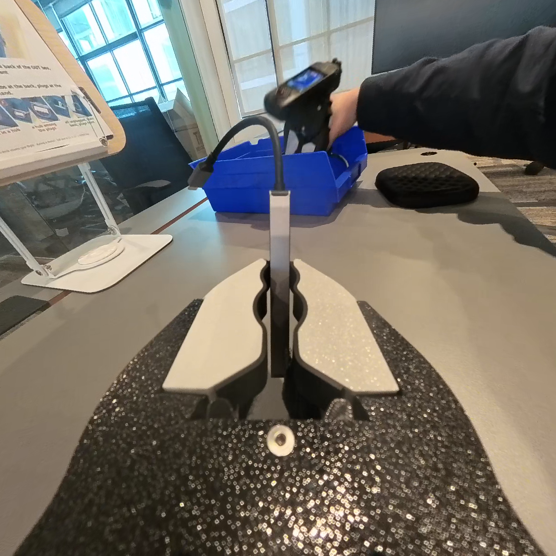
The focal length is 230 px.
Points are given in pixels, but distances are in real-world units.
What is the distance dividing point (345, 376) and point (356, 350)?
0.011 metres

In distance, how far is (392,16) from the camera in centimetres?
185.4

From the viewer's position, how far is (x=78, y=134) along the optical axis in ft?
1.205

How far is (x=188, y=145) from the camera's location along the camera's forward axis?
378.0cm

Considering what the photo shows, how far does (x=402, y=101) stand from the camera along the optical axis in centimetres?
32.5

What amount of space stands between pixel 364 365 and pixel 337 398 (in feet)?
0.043

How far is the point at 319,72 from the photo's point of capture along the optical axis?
12.85 inches

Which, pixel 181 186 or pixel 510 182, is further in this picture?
pixel 510 182

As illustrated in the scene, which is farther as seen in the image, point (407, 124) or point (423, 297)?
point (407, 124)

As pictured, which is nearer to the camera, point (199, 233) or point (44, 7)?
point (199, 233)

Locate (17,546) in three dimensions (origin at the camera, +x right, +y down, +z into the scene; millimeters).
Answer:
(-143, 148, 128)

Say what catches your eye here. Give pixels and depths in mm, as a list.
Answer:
- instruction board (45, 105): 337 mm
- white stand (96, 259): 401 mm
- grey table (421, 301): 215 mm
- slim silver USB hub (279, 228): 117 mm

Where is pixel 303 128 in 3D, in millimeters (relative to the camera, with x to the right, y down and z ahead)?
(43, -250, 390)

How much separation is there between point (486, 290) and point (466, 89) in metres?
0.248

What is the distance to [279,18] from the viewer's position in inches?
123.18

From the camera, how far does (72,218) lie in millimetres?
2786

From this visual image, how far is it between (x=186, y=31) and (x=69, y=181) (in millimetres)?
2590

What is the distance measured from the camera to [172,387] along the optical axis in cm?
6.4
